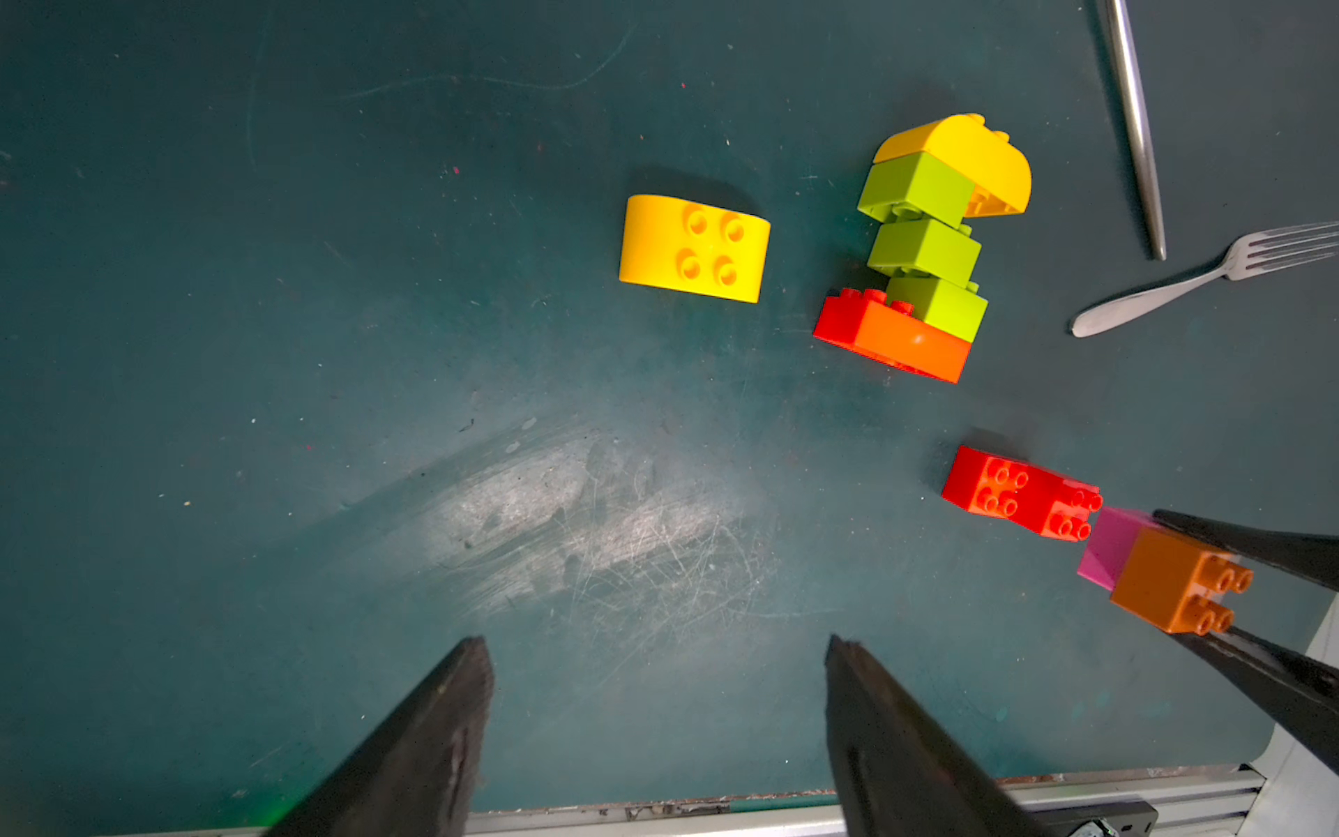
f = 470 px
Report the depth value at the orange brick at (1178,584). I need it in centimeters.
approx. 18.2 centimeters

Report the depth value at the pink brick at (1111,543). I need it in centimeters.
approx. 21.0 centimeters

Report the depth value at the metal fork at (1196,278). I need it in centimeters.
approx. 29.6 centimeters

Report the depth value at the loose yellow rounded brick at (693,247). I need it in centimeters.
approx. 18.4 centimeters

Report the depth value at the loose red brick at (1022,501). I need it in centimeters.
approx. 26.8 centimeters

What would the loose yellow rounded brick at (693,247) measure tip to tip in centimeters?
approx. 5.9 centimeters

